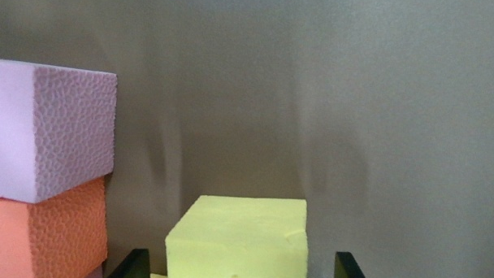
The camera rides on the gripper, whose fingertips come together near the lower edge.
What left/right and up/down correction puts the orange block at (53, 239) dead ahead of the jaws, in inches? Correction is 3.7 in left and 0.7 in up.
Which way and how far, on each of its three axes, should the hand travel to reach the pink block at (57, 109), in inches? Shift 3.2 in left, 3.2 in up and 0.7 in back.
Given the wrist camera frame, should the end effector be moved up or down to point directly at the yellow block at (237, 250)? The gripper should go up.
